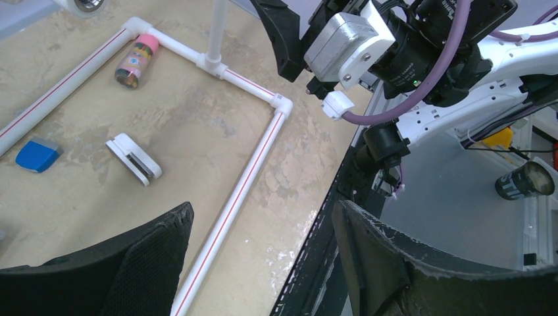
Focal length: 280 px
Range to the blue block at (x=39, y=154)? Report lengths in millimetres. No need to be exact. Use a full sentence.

The blue block at (x=39, y=154) is at a depth of 455 mm.

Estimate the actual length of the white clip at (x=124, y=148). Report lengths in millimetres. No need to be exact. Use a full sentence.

The true length of the white clip at (x=124, y=148), not its pixel size, is 99 mm.

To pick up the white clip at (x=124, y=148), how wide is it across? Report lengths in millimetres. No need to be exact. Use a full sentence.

Edge to edge, the white clip at (x=124, y=148) spans 38 mm.

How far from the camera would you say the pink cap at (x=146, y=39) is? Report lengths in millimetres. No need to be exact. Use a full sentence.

From the lens, the pink cap at (x=146, y=39) is about 591 mm away.

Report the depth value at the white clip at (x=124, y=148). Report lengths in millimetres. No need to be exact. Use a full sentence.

Looking through the camera, the white clip at (x=124, y=148) is about 491 mm away.

